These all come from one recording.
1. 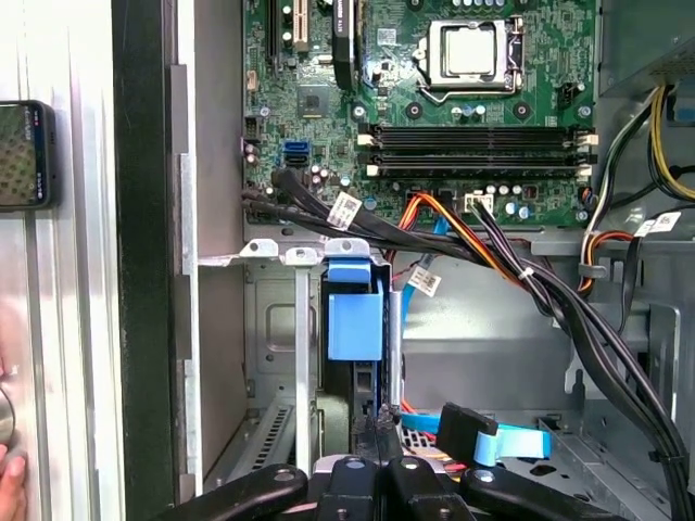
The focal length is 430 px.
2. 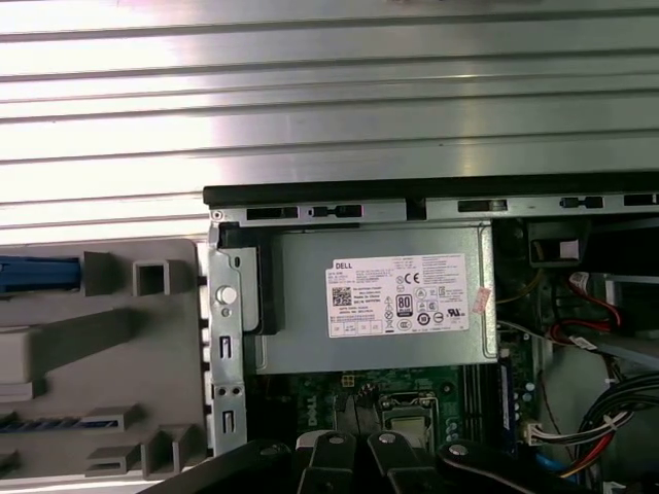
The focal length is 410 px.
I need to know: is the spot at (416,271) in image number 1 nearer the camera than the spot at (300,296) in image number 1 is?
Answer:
nope
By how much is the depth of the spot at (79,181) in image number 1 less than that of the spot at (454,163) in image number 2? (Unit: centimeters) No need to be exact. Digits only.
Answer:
6
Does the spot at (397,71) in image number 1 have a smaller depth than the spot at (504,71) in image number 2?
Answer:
yep
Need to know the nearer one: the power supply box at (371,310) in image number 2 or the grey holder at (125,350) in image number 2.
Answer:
power supply box
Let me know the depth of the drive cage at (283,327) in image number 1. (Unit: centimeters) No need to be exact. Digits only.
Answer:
32
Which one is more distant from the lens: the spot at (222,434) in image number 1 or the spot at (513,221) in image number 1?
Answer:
spot at (513,221) in image number 1
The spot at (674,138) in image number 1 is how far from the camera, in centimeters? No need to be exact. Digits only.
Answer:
31
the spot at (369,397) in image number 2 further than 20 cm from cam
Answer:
yep
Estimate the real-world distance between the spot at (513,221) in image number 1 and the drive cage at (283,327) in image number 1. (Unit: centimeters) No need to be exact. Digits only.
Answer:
18
